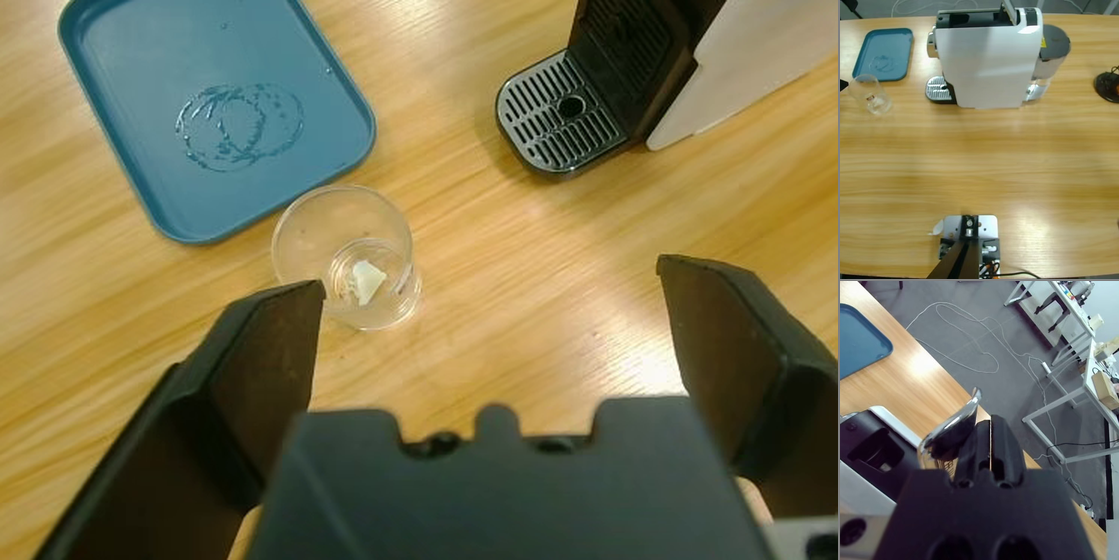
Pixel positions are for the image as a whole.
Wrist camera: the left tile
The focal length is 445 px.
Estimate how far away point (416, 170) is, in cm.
33.3
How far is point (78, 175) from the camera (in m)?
0.315
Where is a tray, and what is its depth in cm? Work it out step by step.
Pixel: (204, 83)
Edges: (107, 139), (316, 25)
Size in pixels = √((316 - 107)² + (139 - 25)²) = 238 px
Physical size ≈ 17.3 cm
Depth = focal length × physical size / size in pixels = 445 × 17.3 / 238 = 32.3 cm
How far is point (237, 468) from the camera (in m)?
0.083
